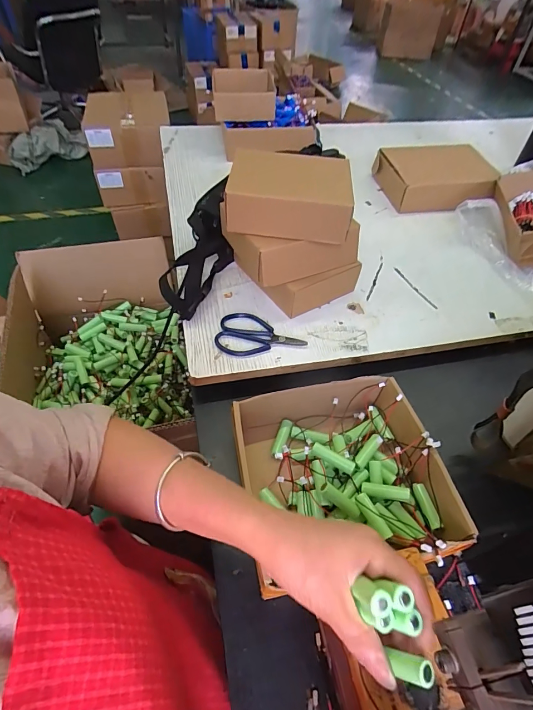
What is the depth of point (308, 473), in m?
0.374
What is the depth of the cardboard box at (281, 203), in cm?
52.5
